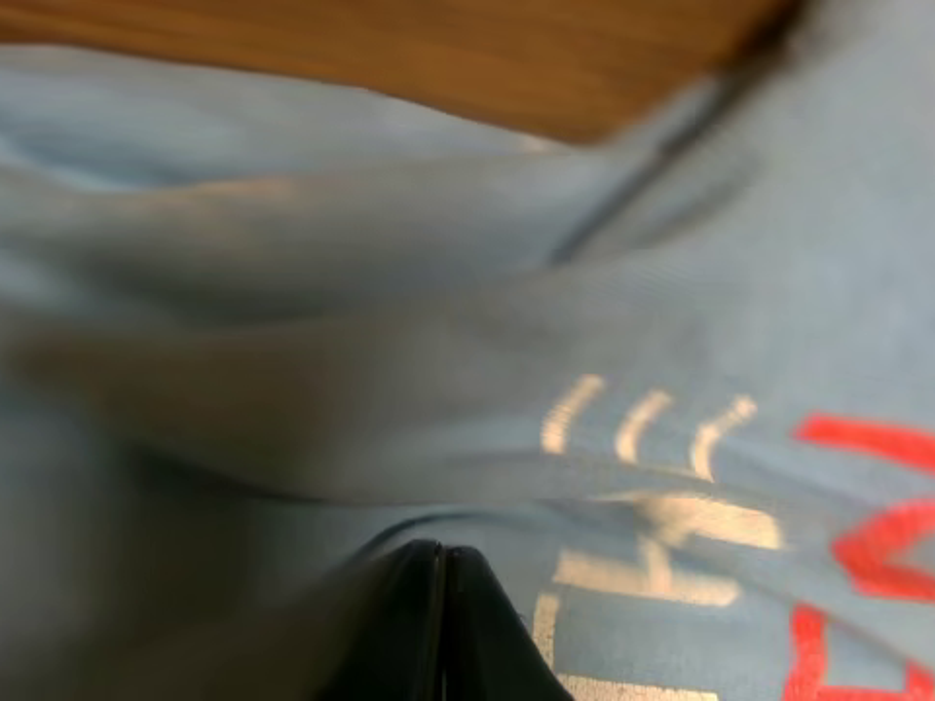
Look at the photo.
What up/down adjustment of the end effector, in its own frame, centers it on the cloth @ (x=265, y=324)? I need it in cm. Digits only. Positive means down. -2.7
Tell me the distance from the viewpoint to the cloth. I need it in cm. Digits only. 11.2
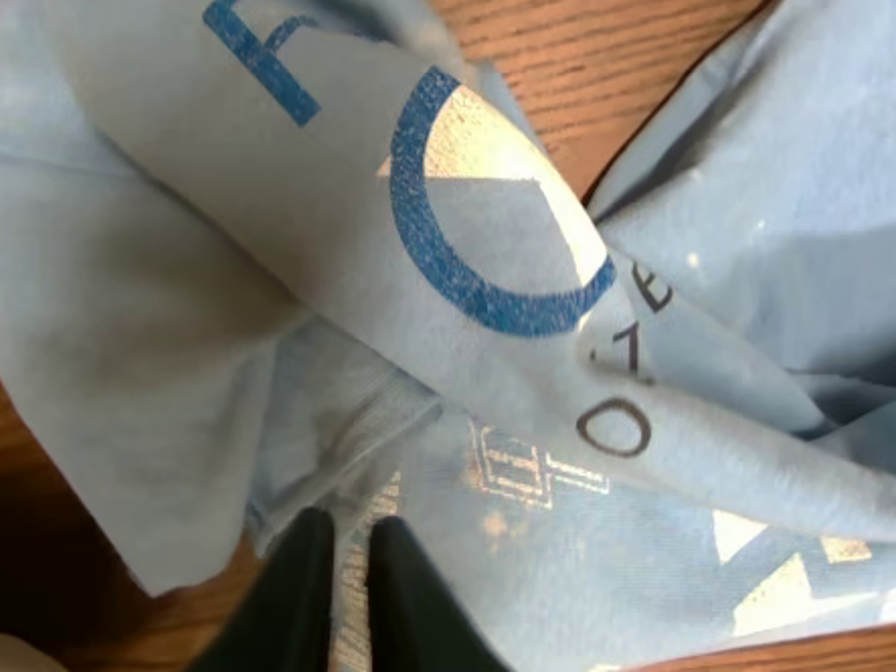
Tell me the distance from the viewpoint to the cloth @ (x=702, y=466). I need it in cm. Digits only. 13.5
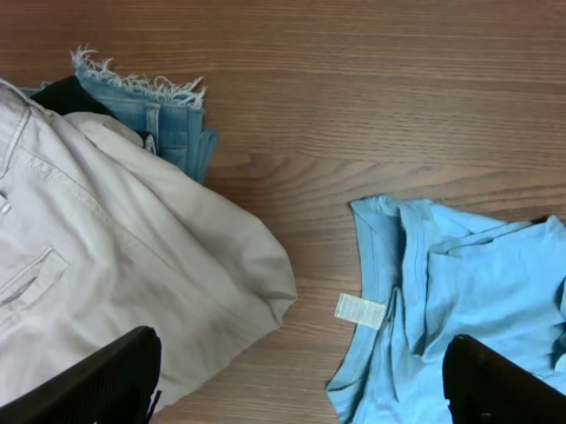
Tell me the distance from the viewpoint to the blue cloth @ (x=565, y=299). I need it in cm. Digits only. 38.4
